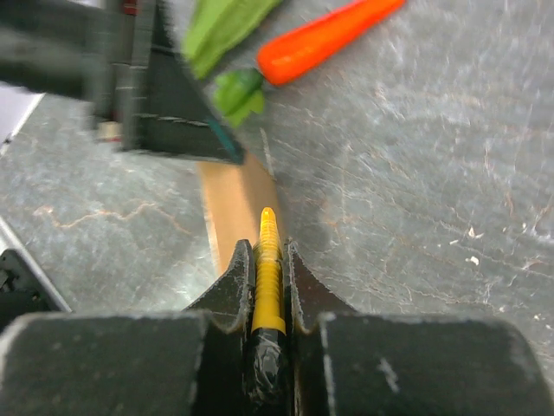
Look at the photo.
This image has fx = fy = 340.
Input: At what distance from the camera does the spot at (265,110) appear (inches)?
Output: Around 15.5 inches
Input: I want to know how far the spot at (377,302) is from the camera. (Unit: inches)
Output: Around 12.8 inches
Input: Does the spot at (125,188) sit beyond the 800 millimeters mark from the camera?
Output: No
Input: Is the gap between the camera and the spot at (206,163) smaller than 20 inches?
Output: Yes
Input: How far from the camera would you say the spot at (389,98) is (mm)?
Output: Around 350 millimeters
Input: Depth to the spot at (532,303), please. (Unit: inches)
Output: Around 11.3 inches
